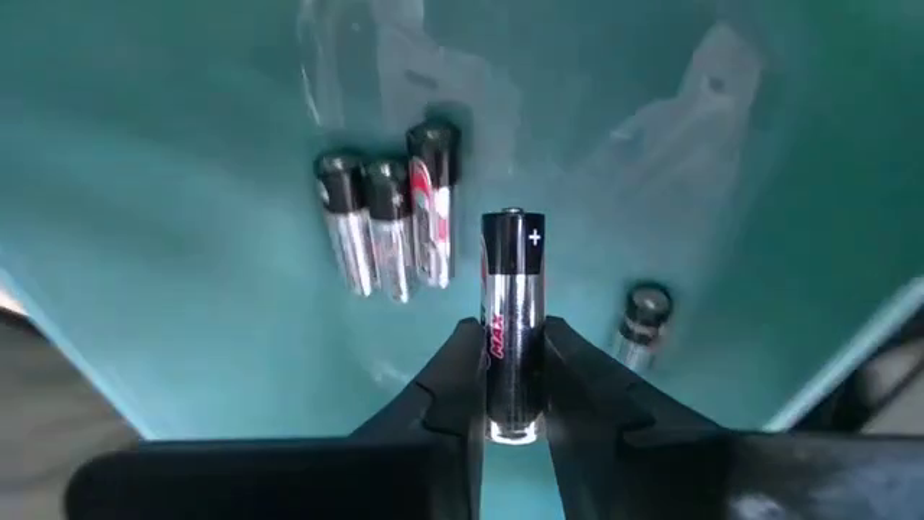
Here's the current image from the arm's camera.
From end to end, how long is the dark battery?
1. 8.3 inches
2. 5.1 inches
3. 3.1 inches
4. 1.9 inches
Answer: 4
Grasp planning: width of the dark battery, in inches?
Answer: 0.5 inches
